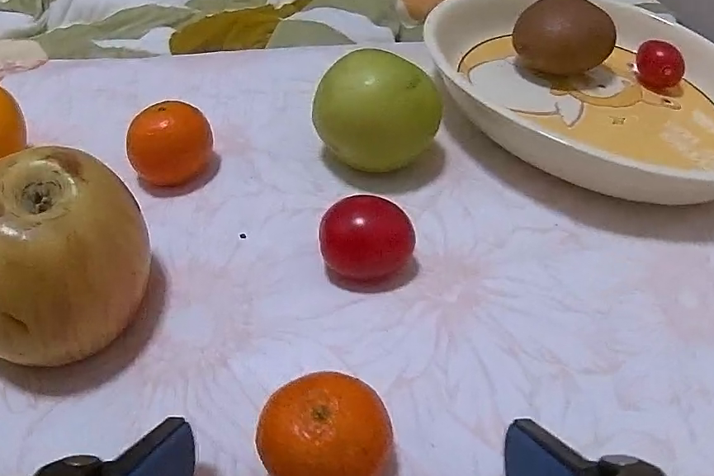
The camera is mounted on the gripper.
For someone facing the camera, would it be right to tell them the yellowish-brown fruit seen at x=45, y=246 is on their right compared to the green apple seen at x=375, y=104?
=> Yes
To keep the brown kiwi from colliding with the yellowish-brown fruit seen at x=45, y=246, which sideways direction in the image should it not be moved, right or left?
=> Left
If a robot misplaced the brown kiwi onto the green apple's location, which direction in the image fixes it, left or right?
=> Right
